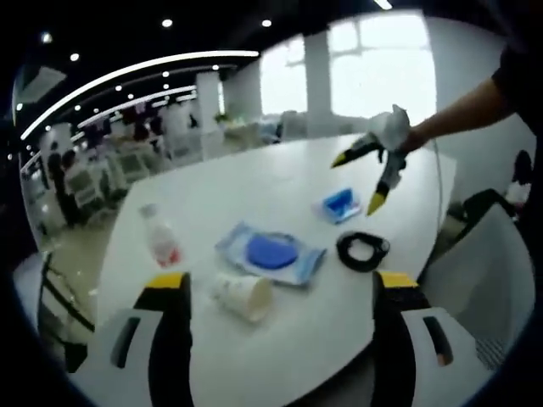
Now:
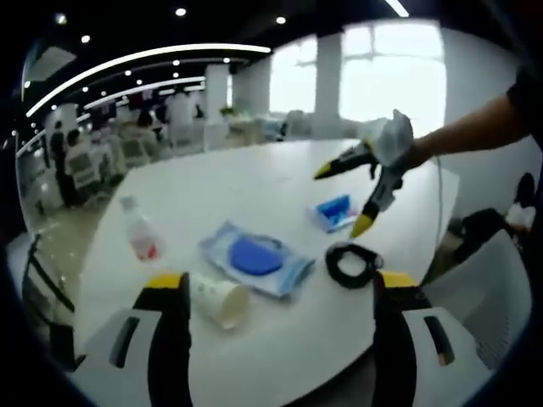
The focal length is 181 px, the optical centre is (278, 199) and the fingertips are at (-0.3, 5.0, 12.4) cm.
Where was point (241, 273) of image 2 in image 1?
[259, 268]
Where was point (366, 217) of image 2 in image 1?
[378, 195]
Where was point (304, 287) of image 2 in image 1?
[319, 274]
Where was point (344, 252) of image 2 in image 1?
[352, 240]
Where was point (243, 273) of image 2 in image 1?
[262, 268]
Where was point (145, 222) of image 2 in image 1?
[166, 228]
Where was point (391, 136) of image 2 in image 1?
[393, 125]
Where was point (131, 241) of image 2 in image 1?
[153, 247]
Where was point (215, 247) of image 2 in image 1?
[232, 247]
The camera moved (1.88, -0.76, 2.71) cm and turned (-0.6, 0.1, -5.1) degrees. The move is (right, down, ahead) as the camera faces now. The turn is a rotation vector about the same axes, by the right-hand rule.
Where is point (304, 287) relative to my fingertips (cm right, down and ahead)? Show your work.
Same point in image 1: (319, 274)
Lens distortion: small
With the camera's turn undone = (319, 274) rotated by (0.6, -0.1, 5.1) degrees = (312, 275)
Parallax in y = 275 - 287 = -12 px
Pixels from centre = 275 - 199 = 76 px
Depth = (focal length · move down - pixels from centre · move ahead) / parallax = (181 · (-0.76) - 76 · 2.71) / (-12) = (-137.56 - 205.96) / (-12) = -343.52 / (-12) = 28.6 cm
Right of the camera ≈ 4.5 cm
Down from the camera ≈ 15.3 cm
From the fingertips = (right, down, depth) - fingertips = (4.5, 15.3, 28.6) - (-0.3, 5.0, 12.4) = (4.8, 10.3, 16.2) cm
Between the fingers? no
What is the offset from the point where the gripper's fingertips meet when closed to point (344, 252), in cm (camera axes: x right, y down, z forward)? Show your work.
Same point in image 1: (352, 240)
Lens distortion: small
With the camera's turn undone = (352, 240) rotated by (0.6, -0.1, 5.1) degrees = (348, 244)
Parallax in y = 244 - 252 = -8 px, too small to triangulate
Depth ≈ 34.7 cm
Right of the camera ≈ 13.6 cm
Down from the camera ≈ 11.0 cm
From the fingertips = (right, down, depth) - fingertips = (13.6, 11.0, 34.7) - (-0.3, 5.0, 12.4) = (13.9, 6.0, 22.3) cm
Between the fingers? no
